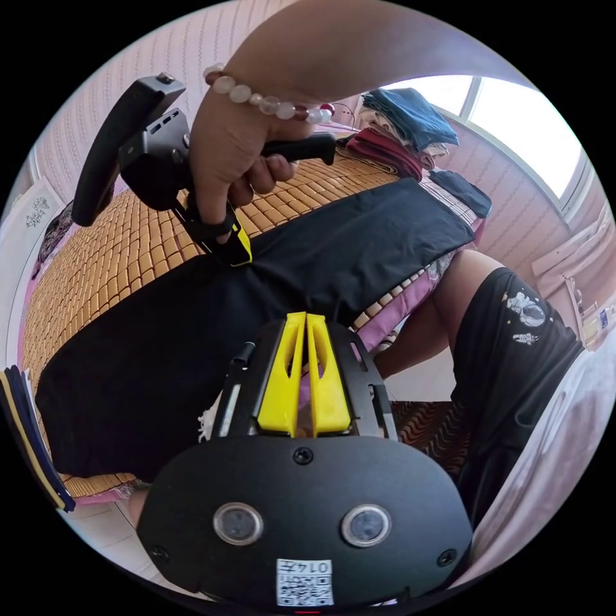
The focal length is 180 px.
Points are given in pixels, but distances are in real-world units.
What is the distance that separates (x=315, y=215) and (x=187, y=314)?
0.26 metres

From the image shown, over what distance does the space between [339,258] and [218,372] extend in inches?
8.38

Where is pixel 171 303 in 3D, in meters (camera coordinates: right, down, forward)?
(-0.183, -0.015, 0.197)

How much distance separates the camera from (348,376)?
0.257 ft

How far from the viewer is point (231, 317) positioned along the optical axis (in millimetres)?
197

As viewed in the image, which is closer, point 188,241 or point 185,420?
point 185,420

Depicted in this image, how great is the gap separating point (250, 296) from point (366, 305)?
14.2 centimetres

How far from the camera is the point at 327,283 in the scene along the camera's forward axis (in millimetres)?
225

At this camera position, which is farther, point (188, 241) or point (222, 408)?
point (188, 241)

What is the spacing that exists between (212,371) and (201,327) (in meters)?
0.05

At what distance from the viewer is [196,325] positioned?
18.9 cm

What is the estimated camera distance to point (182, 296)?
0.666 feet

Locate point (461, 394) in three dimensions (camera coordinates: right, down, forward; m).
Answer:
(0.294, 0.156, 0.255)

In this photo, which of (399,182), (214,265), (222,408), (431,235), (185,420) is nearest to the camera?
(222,408)

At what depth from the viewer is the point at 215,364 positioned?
6.83 inches

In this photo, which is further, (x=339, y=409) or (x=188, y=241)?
(x=188, y=241)

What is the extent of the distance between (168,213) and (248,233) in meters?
0.24

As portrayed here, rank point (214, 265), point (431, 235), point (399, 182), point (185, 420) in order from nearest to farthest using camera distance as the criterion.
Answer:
point (185, 420) < point (214, 265) < point (431, 235) < point (399, 182)

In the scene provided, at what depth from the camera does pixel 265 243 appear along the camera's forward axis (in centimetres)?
25.3

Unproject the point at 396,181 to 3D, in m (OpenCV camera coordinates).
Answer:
(0.250, -0.383, 0.399)

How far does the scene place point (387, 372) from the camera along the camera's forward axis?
2.101 feet

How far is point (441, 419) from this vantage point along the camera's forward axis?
26.8cm

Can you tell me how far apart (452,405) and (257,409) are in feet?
1.33
